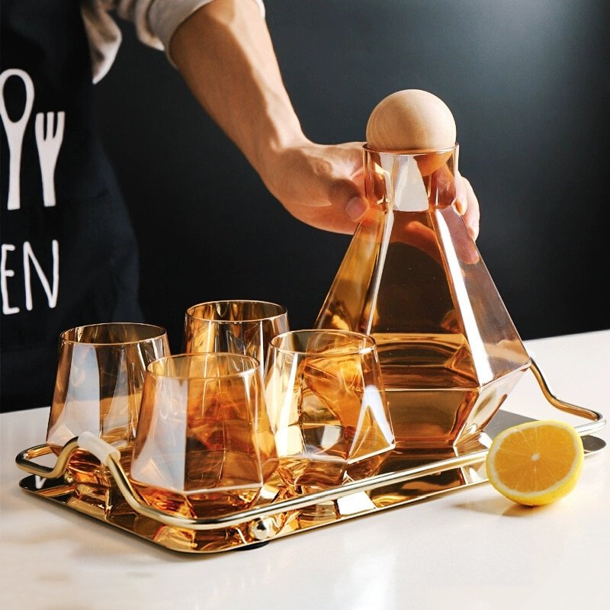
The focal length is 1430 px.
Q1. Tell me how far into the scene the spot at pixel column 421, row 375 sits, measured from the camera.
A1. Its depth is about 96.6cm.

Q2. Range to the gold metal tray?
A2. 89.4cm or so.

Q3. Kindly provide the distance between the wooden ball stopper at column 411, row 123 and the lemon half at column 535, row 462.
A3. I get 23.8cm.

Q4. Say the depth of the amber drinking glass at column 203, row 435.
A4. About 83.6cm.

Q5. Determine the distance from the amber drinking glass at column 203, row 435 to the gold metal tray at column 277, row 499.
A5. 8.4cm

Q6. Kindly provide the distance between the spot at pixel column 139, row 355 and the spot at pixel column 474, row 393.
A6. 22.3cm or so.

